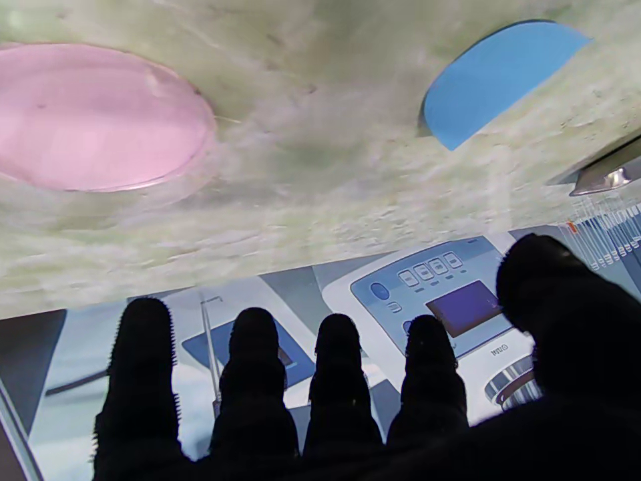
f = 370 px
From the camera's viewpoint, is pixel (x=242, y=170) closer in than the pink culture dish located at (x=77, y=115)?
no

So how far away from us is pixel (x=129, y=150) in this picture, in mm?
154 mm

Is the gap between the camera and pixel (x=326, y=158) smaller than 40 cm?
yes

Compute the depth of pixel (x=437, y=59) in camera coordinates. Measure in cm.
15.7 cm

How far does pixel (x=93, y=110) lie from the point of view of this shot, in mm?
129 mm

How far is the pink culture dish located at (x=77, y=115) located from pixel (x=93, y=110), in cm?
0.6 cm

